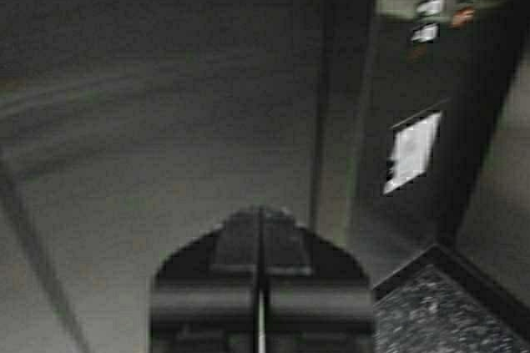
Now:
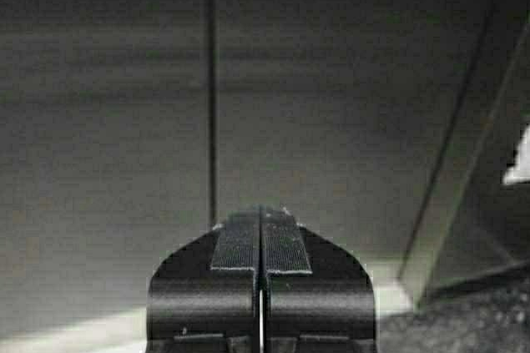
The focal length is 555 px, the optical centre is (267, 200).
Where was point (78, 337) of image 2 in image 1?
out of view
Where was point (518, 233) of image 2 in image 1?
[412, 229]
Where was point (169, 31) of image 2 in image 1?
out of view
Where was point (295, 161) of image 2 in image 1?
[144, 242]
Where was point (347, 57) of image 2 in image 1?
[168, 114]
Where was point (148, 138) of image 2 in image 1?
out of view
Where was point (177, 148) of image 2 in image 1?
out of view
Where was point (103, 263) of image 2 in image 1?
out of view
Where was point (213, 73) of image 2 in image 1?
out of view
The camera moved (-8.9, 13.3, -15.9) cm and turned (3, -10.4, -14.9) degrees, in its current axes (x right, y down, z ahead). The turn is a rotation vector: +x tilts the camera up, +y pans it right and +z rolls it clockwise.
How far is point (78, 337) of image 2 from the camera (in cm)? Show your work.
In image 1: out of view, so can't triangulate
Depth ≈ 107.3 cm
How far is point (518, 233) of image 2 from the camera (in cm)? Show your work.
In image 1: (412, 229)
Lens distortion: small
With the camera's turn undone = (412, 229) rotated by (-3, 10.4, 14.9) degrees = (509, 314)
Parallax in y = 314 − 233 = 81 px
Pixels from centre = 314 − 200 = 114 px
Depth = (focal length × move down − pixels from centre × move ahead) / parallax = (555 × 13.3 − 114 × (-15.9)) / 81 = (7381.5 − (-1812.6)) / 81 = 9194.1 / 81 = 113.5 cm
